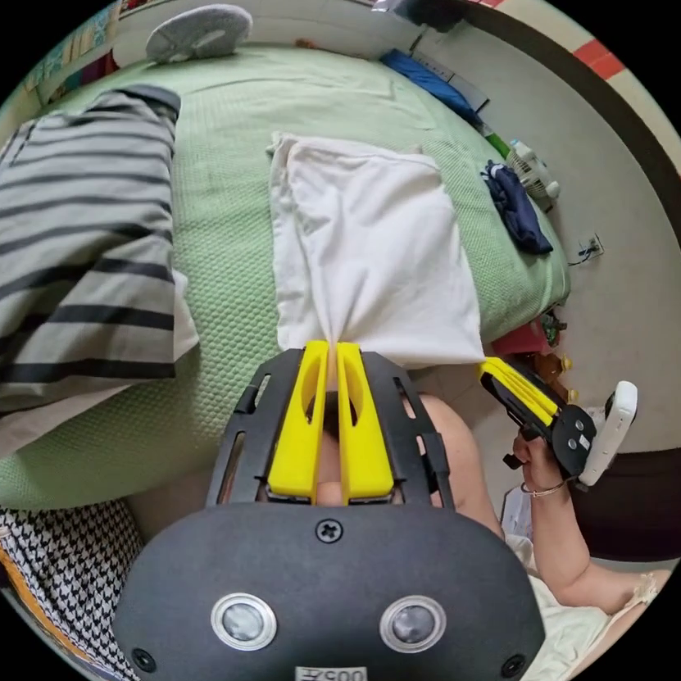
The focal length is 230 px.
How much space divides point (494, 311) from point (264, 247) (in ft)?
1.387

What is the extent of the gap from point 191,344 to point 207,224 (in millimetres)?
160

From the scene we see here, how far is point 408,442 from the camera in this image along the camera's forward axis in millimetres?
73

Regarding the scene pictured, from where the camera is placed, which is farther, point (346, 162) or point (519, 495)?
point (519, 495)

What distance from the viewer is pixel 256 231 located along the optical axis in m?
0.267

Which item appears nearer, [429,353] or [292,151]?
[429,353]

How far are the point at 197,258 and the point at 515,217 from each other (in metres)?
0.739

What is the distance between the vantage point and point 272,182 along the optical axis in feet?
0.905

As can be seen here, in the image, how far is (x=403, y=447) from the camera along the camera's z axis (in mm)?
71

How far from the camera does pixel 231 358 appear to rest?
0.230m

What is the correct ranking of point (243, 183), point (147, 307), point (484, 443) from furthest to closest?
point (484, 443) → point (243, 183) → point (147, 307)

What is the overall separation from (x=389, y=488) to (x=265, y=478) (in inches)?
1.52

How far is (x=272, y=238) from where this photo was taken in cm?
27.0

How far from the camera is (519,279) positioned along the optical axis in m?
0.463

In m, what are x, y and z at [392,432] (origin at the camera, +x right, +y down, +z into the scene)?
(0.019, 0.032, 0.077)

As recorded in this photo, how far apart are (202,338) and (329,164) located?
318 millimetres

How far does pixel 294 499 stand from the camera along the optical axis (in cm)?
5.8

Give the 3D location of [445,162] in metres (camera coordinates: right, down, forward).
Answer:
(0.269, -0.457, 0.455)

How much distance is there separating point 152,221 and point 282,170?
0.708 feet

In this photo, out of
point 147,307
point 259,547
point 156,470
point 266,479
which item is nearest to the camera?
point 259,547

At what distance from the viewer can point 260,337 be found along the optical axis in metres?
0.243

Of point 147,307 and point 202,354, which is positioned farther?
point 202,354

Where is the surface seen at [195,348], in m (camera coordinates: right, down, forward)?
(-0.156, 0.007, 0.218)
